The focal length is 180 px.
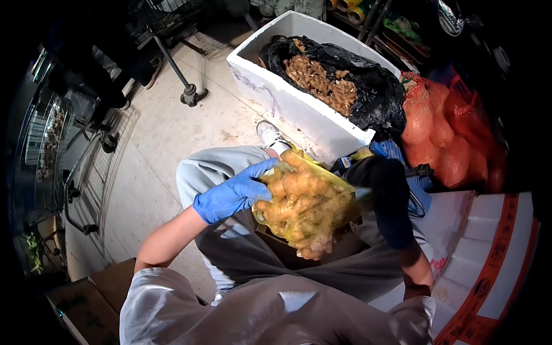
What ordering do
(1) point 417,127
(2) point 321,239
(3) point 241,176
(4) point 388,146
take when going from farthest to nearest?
(4) point 388,146 > (1) point 417,127 > (3) point 241,176 > (2) point 321,239

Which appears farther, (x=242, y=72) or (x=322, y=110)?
(x=242, y=72)

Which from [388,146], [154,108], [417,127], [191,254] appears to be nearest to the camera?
[417,127]

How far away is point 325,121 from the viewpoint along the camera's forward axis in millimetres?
549

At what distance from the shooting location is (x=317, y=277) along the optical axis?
0.408m

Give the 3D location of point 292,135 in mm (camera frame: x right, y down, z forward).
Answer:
(82, -189, 799)

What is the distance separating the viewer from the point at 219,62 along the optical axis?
2.747 ft

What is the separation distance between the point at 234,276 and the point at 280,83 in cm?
58.9

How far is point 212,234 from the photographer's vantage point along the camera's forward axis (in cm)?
41.0

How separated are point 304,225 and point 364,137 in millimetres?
407

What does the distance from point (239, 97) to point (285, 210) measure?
30.20 inches

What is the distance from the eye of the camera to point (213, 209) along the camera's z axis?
28.2 cm

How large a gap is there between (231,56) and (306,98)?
1.100 ft

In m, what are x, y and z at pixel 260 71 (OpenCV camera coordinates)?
(-0.050, -0.356, 0.521)

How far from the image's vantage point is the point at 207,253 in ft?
1.354

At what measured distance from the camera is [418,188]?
0.510m

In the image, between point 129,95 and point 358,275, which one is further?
point 129,95

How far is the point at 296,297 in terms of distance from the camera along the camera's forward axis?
0.235 m

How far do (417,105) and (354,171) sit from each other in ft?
1.617

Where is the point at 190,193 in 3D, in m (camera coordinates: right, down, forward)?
(-0.220, 0.043, 0.421)

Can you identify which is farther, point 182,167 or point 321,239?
point 182,167

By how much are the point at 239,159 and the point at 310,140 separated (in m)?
0.382

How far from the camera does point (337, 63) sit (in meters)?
0.630
